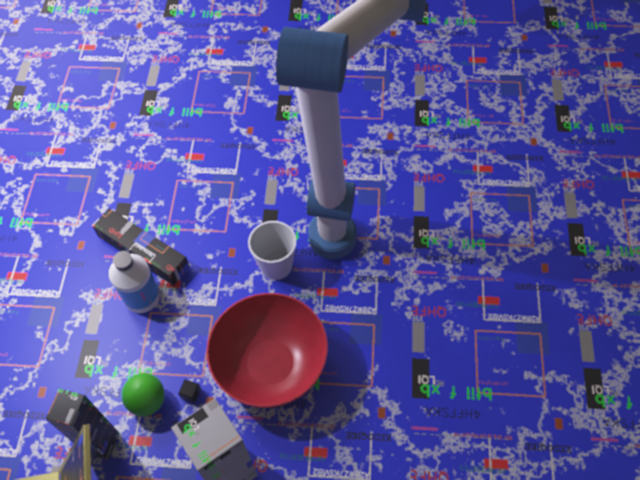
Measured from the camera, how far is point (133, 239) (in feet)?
4.327

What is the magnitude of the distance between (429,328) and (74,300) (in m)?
0.613

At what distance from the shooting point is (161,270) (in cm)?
128.6

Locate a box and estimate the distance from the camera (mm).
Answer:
[79, 414], 1024 mm

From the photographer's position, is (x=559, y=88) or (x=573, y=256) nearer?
(x=573, y=256)

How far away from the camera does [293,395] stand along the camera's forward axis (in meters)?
1.182

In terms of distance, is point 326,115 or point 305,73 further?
point 326,115

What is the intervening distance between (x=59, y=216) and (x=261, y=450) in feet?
1.920

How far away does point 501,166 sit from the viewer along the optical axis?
142.4 centimetres

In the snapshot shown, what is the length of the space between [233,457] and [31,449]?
37.8cm

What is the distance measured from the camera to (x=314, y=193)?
121.1 centimetres

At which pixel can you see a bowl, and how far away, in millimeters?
(266, 350), 1246 millimeters

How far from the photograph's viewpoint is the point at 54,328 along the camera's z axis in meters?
1.281

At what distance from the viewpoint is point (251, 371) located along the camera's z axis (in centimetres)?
122.8

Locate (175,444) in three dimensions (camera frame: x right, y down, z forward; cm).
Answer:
(-22.6, 31.9, 117.6)

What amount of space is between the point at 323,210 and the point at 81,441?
0.501 m

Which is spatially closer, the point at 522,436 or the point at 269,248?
the point at 522,436

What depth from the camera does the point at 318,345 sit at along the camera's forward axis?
1.214m

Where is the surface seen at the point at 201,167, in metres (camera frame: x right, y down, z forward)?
(-0.227, -0.139, 1.442)
